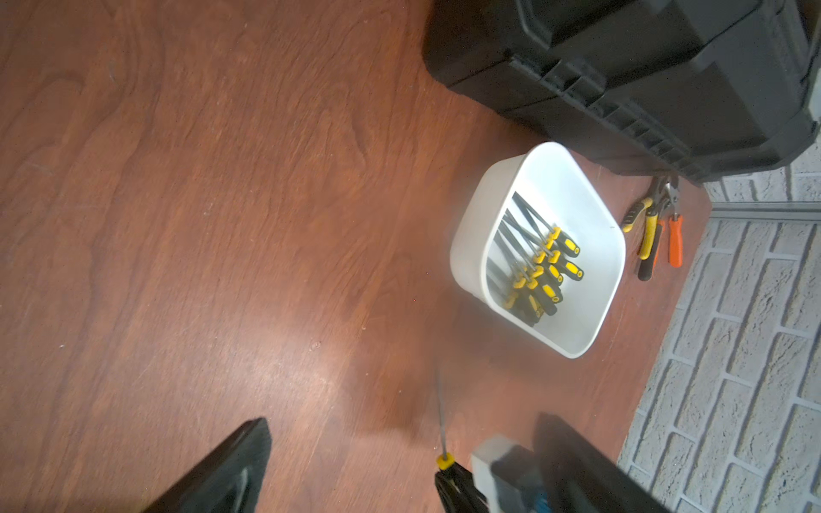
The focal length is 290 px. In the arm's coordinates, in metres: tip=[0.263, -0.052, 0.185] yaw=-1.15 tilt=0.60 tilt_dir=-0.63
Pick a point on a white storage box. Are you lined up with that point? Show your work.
White storage box: pixel (543, 175)
Going straight down, the gripper lands at: (298, 292)
Error right in the image ≈ 0.270 m
Error up in the image ≈ 0.098 m
Image right, in the arm's axes = (cos(yaw), sin(yaw)) = (cos(-1.15), sin(-1.15)) = (0.408, -0.913)
Image up, in the arm's axes = (-sin(yaw), cos(yaw)) = (0.913, 0.408)
Move = error right × image right + error up × image up = 0.270 × (0.408, -0.913) + 0.098 × (0.913, 0.408) = (0.200, -0.207) m
Goal = tip + move = (0.263, -0.052) + (0.200, -0.207) = (0.463, -0.259) m
Distance to move = √(0.200² + (-0.207)²) = 0.288 m
Lined up (within 0.02 m)? 0.288 ≥ 0.02, so no
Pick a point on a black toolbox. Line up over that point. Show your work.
Black toolbox: pixel (660, 86)
Going straight down, the gripper lands at: (298, 292)
Error right in the image ≈ 0.247 m
Error up in the image ≈ 0.149 m
Image right, in the arm's axes = (cos(yaw), sin(yaw)) = (cos(-1.15), sin(-1.15)) = (0.408, -0.913)
Image up, in the arm's axes = (-sin(yaw), cos(yaw)) = (0.913, 0.408)
Move = error right × image right + error up × image up = 0.247 × (0.408, -0.913) + 0.149 × (0.913, 0.408) = (0.237, -0.165) m
Goal = tip + move = (0.263, -0.052) + (0.237, -0.165) = (0.500, -0.217) m
Distance to move = √(0.237² + (-0.165)²) = 0.289 m
Lined up before the move (within 0.02 m)? 0.289 ≥ 0.02, so no
